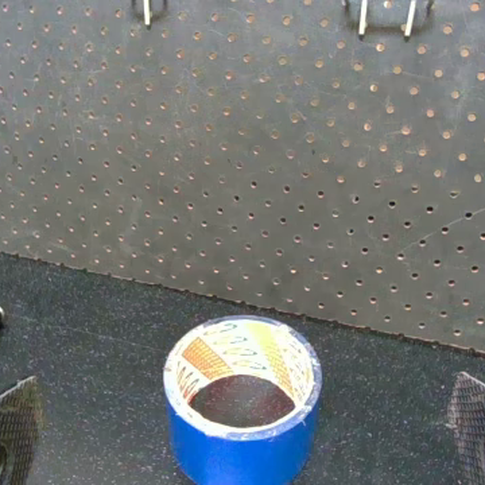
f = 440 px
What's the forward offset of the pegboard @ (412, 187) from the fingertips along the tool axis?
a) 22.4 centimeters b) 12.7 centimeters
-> a
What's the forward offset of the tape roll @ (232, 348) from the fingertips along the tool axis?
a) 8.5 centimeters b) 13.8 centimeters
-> b
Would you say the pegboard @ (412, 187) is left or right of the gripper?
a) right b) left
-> a
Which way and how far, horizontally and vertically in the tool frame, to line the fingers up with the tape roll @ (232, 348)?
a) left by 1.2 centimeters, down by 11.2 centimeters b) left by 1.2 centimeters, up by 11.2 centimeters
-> a
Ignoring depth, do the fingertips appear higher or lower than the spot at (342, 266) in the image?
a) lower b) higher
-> a
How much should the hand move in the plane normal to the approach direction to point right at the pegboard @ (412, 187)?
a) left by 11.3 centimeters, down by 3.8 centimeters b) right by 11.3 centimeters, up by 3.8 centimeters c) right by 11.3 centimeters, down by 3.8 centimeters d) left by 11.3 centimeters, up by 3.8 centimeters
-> c
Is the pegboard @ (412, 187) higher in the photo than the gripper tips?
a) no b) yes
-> b
